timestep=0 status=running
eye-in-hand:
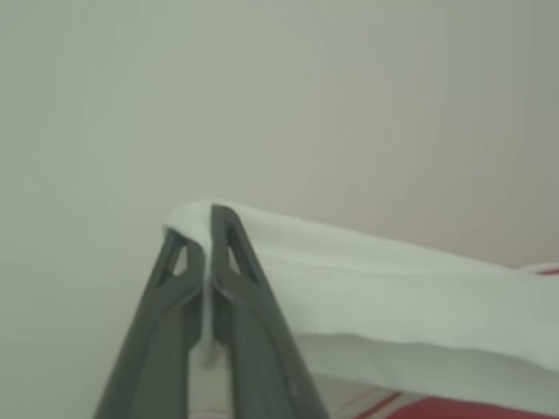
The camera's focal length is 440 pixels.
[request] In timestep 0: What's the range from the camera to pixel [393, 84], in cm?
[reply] Approximately 26.3 centimetres.
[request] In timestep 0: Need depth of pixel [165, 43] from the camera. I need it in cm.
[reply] Approximately 22.6 centimetres.
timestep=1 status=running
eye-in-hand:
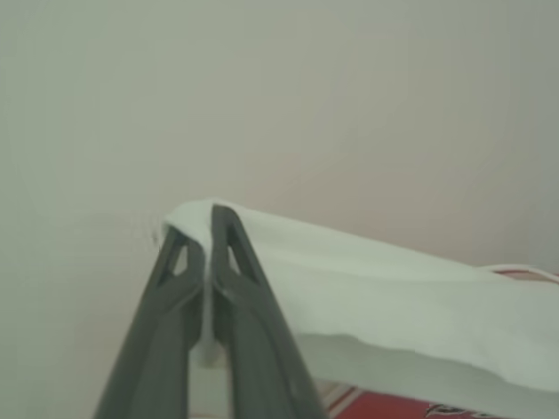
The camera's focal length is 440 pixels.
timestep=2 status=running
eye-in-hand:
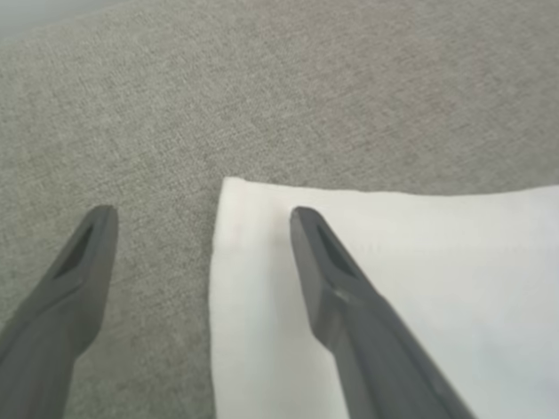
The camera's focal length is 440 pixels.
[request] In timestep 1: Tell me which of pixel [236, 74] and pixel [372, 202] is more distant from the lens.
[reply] Pixel [372, 202].
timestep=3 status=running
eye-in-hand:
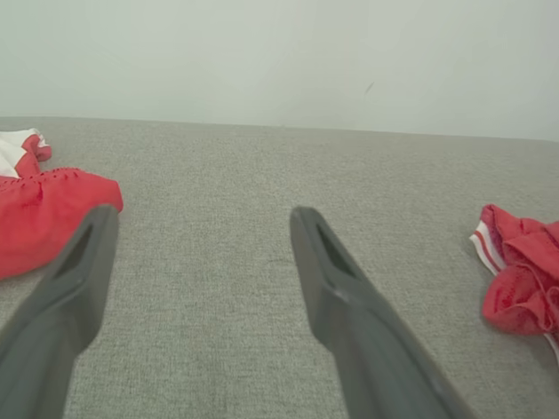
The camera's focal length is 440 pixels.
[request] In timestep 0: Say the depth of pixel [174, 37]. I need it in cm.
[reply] Approximately 22.6 centimetres.
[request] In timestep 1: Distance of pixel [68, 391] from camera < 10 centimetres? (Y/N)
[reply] N.
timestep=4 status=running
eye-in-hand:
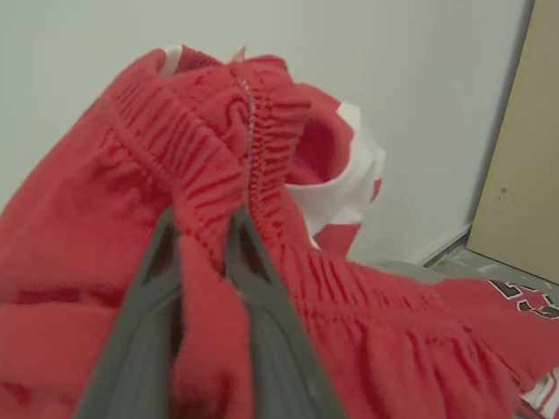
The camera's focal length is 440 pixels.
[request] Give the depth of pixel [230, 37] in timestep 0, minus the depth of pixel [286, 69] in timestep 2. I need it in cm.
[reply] 7.2 centimetres.
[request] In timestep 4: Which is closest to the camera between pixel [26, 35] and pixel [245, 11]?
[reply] Pixel [26, 35].
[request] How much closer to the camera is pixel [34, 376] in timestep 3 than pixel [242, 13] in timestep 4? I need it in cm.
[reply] 46.3 centimetres.
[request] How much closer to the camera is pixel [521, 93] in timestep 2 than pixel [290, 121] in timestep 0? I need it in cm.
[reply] 6.5 centimetres.
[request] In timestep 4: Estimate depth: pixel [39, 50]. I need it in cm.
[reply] Approximately 34.7 centimetres.
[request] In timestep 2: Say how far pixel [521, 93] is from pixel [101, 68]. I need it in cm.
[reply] Approximately 15.8 centimetres.
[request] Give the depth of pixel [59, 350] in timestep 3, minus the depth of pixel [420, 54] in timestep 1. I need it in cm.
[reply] -23.5 centimetres.
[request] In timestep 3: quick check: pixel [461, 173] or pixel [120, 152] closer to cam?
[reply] Pixel [120, 152].
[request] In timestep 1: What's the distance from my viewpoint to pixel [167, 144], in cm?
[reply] Approximately 25.5 centimetres.
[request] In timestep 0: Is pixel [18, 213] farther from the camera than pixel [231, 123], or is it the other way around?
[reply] Pixel [231, 123].
